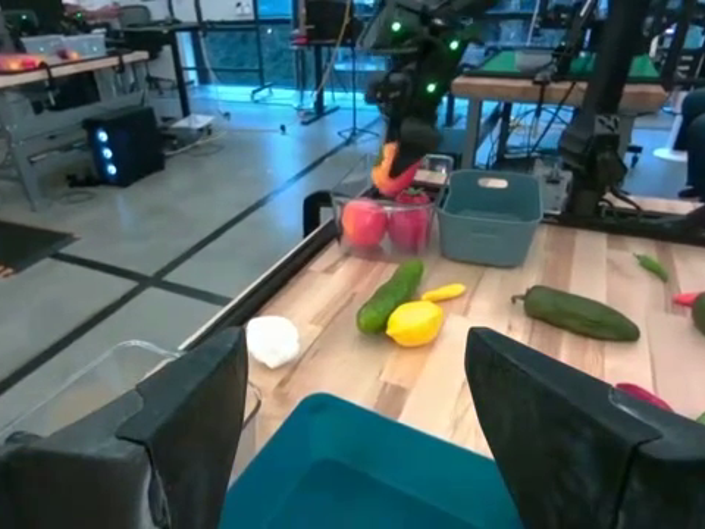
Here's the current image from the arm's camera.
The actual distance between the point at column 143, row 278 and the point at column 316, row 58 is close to 329 centimetres.
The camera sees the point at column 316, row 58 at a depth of 471 centimetres.
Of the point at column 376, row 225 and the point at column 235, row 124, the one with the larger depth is the point at column 235, row 124.
